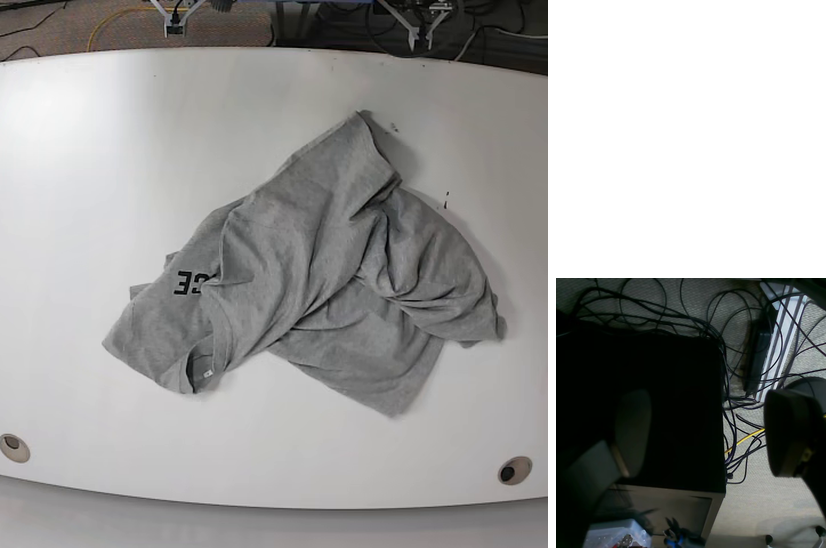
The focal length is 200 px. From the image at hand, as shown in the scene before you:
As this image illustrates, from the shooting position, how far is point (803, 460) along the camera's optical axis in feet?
0.248

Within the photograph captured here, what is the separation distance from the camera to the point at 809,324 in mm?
548

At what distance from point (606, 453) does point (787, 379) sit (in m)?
0.677

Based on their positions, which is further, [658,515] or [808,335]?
[808,335]

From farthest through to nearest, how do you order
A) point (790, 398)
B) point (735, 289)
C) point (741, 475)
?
point (741, 475), point (735, 289), point (790, 398)

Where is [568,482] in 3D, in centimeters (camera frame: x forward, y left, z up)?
(6.6, 3.7, -2.1)

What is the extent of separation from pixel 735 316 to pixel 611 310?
1.158 feet

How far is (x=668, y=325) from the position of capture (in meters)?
0.610

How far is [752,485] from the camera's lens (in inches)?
42.07

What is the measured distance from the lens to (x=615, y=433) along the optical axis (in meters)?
0.082

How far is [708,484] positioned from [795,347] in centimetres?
51.5

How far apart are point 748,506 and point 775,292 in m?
1.133

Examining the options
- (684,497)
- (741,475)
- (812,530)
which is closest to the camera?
(684,497)

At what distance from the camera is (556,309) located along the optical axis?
633mm

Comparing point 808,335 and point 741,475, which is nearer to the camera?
point 808,335

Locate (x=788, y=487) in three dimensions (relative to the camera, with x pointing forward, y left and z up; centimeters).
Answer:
(104.3, -52.8, -40.2)

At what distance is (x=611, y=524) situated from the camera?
1.021 ft

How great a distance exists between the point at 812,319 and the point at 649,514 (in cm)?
62.2

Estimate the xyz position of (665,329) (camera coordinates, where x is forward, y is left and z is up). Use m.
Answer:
(0.617, 0.073, 0.248)

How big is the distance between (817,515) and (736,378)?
3.650 ft

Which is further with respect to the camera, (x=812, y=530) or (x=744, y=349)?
(x=812, y=530)

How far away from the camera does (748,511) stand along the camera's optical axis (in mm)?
1228

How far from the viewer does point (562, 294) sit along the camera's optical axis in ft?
1.979
